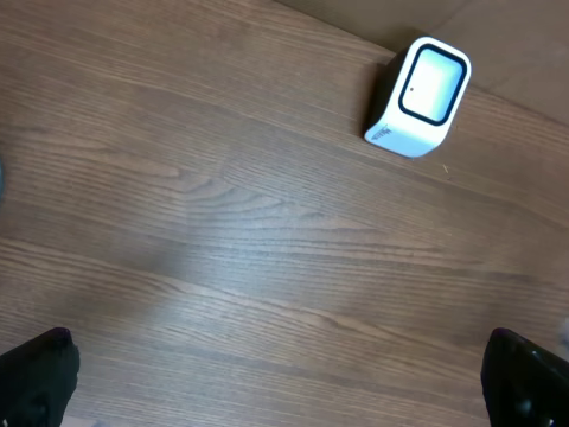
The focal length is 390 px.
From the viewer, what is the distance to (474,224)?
1.860ft

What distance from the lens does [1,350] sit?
37.0 cm

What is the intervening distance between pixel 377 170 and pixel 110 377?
0.408m

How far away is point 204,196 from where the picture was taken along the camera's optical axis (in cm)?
45.0

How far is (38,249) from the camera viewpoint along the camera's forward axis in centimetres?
38.9

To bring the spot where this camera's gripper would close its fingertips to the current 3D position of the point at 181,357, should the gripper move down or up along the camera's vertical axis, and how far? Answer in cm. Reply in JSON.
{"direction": "down", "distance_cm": 12.7}

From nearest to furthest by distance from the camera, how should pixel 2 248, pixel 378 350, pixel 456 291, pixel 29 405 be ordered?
pixel 29 405 → pixel 2 248 → pixel 378 350 → pixel 456 291

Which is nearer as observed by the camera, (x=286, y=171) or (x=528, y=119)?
(x=286, y=171)

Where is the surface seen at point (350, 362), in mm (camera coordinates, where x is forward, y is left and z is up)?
(485, -82, -186)

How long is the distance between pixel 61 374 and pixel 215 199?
37.2cm

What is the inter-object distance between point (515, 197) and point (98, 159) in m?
0.582

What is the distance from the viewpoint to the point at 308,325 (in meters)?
0.473

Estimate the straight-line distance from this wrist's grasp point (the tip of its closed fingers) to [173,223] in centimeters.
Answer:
36.2

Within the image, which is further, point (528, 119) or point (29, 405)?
point (528, 119)

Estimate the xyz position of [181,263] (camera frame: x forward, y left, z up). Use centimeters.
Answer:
(43.4, 11.7, -5.7)

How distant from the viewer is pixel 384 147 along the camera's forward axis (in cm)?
52.6

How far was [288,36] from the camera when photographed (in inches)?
19.86

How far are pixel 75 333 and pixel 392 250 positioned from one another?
394 mm

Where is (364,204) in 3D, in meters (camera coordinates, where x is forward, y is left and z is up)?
(0.514, -0.105, 0.012)

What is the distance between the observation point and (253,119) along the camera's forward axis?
1.568ft

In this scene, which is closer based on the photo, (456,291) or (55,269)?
(55,269)

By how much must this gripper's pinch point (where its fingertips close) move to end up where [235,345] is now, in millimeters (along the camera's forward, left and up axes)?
(348, 51, -119)

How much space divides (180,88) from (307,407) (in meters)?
0.412

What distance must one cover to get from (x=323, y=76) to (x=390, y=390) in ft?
1.372

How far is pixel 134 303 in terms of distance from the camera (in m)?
0.414

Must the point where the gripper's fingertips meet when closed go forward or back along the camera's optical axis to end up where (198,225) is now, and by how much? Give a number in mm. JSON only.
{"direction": "forward", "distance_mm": 349}

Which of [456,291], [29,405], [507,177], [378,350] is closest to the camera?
[29,405]
